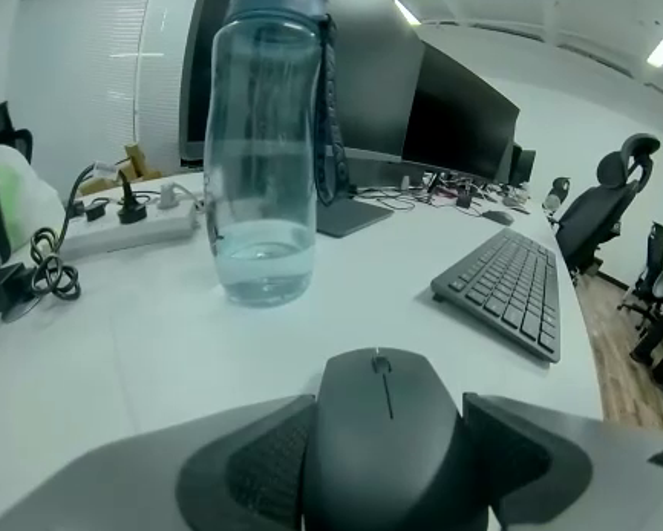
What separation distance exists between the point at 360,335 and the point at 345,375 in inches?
2.83

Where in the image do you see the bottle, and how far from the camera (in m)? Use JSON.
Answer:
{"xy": [265, 141], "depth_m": 0.140}

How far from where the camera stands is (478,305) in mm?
171

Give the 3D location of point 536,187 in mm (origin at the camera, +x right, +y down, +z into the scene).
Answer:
(2968, -1270, 2524)

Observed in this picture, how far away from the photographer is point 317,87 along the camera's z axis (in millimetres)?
138

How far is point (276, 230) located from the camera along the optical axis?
16.9 cm

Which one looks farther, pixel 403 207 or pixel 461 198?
pixel 461 198

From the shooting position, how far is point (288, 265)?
0.610ft

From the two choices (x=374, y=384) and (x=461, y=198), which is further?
(x=461, y=198)

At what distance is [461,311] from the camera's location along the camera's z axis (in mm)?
196

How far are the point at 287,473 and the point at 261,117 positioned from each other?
0.177m

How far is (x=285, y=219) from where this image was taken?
0.553 feet

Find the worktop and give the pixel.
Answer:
(124, 342)

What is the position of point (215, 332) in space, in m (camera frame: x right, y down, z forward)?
(-0.088, 0.048, 0.166)

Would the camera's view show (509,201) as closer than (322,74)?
No

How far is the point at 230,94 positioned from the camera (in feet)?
0.412

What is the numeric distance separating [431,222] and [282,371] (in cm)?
45.0

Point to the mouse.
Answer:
(383, 501)

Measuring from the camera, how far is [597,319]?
1403 mm

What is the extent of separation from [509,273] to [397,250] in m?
0.155
